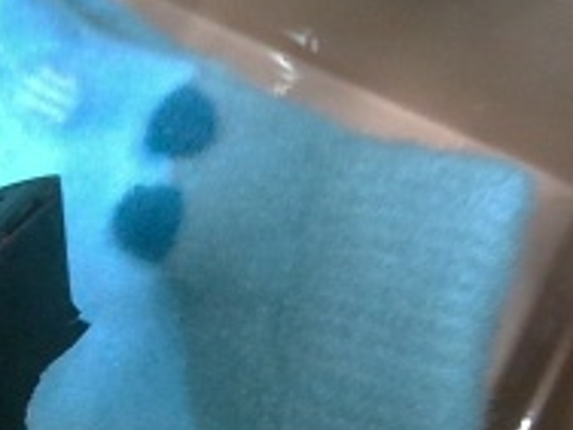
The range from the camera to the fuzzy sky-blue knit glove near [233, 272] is 12 centimeters.
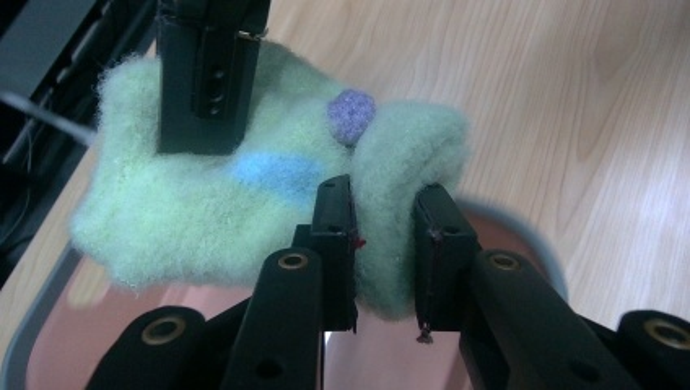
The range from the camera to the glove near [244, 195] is 9 centimeters.
